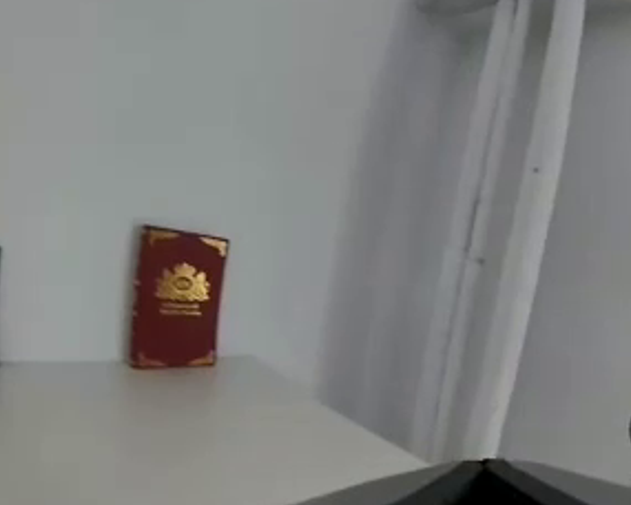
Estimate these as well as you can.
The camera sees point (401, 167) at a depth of 106 cm.
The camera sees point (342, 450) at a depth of 44 cm.
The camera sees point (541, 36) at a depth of 73 cm.
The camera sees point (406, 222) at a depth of 109 cm.
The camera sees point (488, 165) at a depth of 74 cm.
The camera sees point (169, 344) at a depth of 71 cm.
